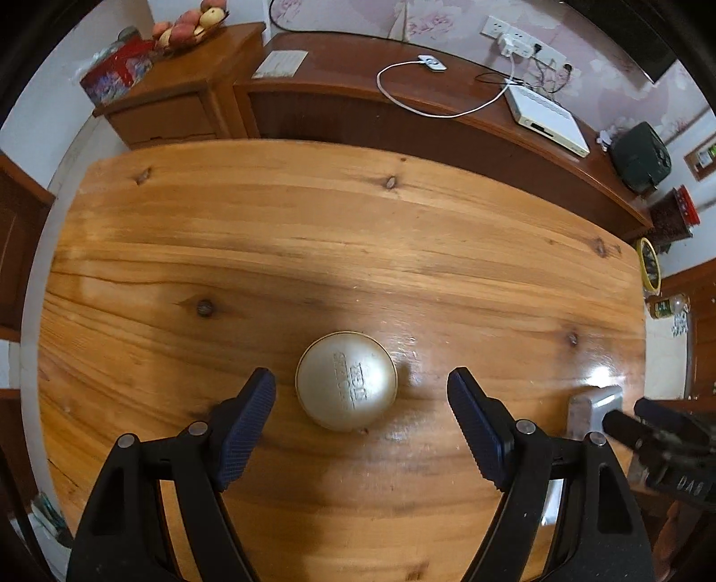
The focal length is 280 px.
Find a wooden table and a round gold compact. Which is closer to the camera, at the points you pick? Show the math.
Wooden table: pixel (313, 233), depth: about 15.7 cm
Round gold compact: pixel (346, 381), depth: about 12.8 cm
Depths: 12.8 < 15.7
Answer: round gold compact
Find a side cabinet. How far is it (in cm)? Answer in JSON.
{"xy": [179, 99], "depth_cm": 43.0}
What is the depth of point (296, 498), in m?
0.126
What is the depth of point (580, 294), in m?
0.173
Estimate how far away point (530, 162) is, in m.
0.657
